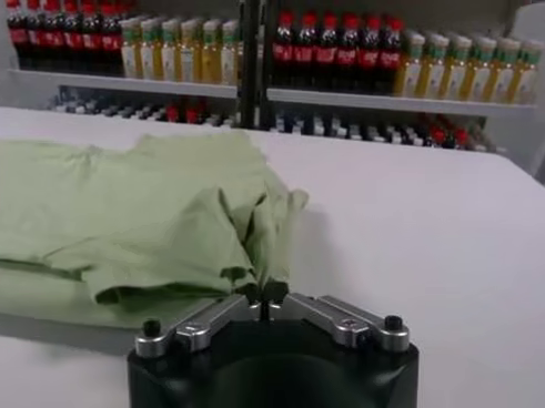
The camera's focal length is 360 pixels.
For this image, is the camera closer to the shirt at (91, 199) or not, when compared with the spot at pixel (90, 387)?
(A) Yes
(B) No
(B)
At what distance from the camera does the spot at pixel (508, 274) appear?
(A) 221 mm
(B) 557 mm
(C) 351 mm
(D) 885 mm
(C)
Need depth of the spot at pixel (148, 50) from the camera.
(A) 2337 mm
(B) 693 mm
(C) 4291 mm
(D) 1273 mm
(D)
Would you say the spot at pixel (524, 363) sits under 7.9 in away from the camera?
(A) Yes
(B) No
(B)
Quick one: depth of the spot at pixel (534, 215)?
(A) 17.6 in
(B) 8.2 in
(A)
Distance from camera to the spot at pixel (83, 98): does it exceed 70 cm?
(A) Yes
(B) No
(A)
